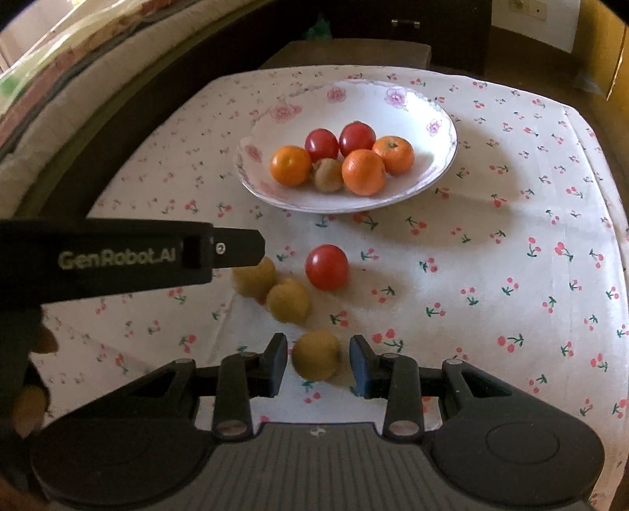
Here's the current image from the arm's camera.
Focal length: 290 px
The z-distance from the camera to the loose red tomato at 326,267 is 0.18 m.
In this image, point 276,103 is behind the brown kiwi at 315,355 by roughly 0.12 m.
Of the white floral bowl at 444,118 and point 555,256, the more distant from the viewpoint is the white floral bowl at 444,118.
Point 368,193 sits 0.20 m from the camera.
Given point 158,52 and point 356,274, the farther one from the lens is point 158,52.
